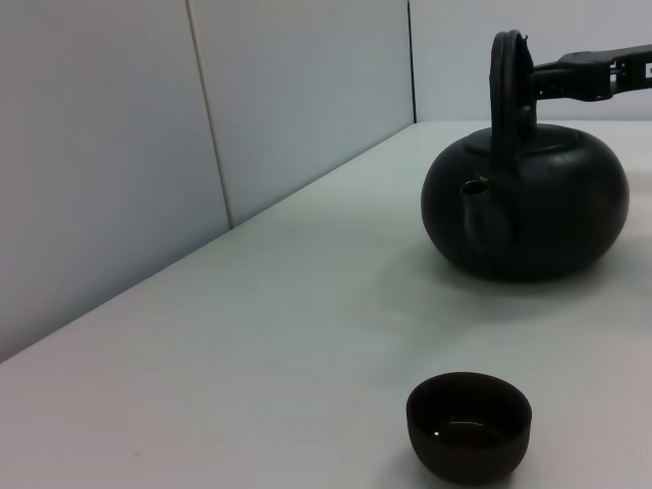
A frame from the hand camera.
**Question:** What is the distance between the camera and the spot at pixel (248, 457) in m? Leave out the unit.
**Answer:** 0.292

**Question:** Depth estimate for the spot at pixel (214, 470), please. Give it in m. Leave out the unit.
**Answer:** 0.288

**Question:** What's farther from the viewpoint: the spot at pixel (36, 439) or the spot at pixel (61, 352)?
**Answer:** spot at pixel (61, 352)

**Question:** Estimate how far from the lens the spot at pixel (513, 218) is. Give it in m. Leave out the unit.
**Answer:** 0.369

**Question:** I need to know which of the spot at pixel (491, 473) and the spot at pixel (610, 337) is farther from the camera.
**Answer:** spot at pixel (610, 337)

**Question:** In three-dimensional space, how far apart are the spot at pixel (513, 218) and the spot at pixel (248, 457) in m? Leave out the unit.
**Answer:** 0.203

**Question:** If you measured straight from the spot at pixel (491, 473) to the spot at pixel (61, 352) with a ruler, what would you get in m? Leave out the unit.
**Answer:** 0.286

